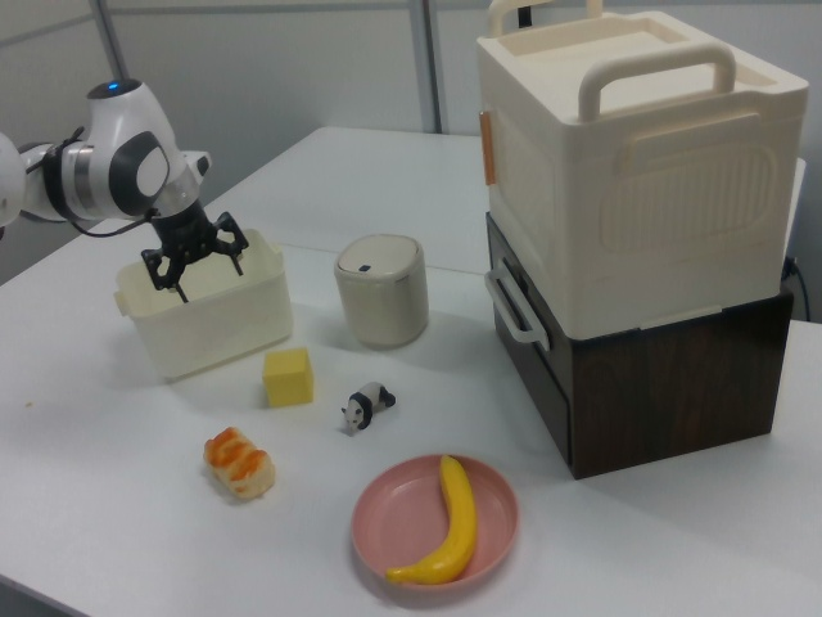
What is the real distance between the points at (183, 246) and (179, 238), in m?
0.039
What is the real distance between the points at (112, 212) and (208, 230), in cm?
21.0
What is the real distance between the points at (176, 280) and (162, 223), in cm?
11.4
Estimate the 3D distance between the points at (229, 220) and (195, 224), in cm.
6.2
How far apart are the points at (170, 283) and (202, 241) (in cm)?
8.4
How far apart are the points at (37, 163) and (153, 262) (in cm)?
23.0
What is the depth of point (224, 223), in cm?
116.2
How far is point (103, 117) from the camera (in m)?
0.947
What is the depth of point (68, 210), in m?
0.954
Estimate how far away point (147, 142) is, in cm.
96.4
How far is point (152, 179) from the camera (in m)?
0.965
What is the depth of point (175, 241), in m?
1.106
